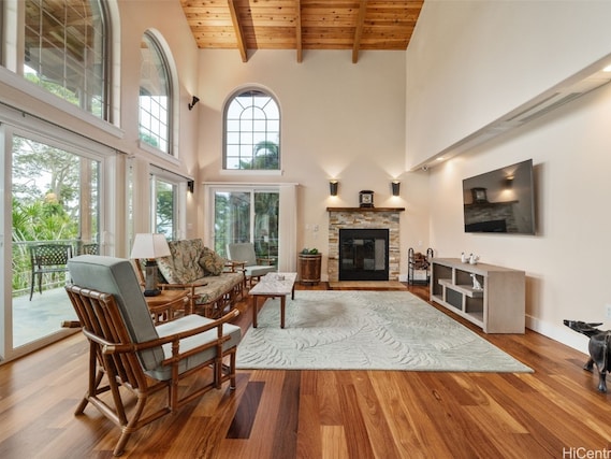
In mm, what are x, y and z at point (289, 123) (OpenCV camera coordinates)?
(-363, -2394, 6386)

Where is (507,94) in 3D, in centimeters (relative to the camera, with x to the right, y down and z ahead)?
(219, -146, 305)

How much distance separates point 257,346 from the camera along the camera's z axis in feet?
9.07

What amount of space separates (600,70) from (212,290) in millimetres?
4111

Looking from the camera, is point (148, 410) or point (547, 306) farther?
point (547, 306)

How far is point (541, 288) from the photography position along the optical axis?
316 cm

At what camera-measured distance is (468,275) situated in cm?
410

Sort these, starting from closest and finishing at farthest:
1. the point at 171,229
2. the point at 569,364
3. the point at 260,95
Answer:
the point at 569,364 < the point at 171,229 < the point at 260,95

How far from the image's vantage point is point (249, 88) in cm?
651

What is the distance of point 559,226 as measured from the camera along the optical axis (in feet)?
9.67

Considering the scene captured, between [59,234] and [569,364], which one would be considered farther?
[59,234]

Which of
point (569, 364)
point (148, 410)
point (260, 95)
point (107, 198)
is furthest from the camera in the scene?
point (260, 95)

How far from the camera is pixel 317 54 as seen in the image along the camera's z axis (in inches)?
251

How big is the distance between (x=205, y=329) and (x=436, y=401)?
1619mm

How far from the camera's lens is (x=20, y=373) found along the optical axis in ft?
7.38

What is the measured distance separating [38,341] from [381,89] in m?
7.02

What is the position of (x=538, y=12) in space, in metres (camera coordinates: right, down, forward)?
(2.20, -2.04, 2.66)

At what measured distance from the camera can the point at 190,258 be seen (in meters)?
4.04

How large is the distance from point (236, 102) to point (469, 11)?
4.70 meters

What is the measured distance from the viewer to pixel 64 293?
313 centimetres

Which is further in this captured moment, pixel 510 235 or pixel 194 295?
pixel 510 235

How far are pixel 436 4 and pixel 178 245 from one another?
5.71 m

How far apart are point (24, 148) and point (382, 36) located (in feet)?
21.0
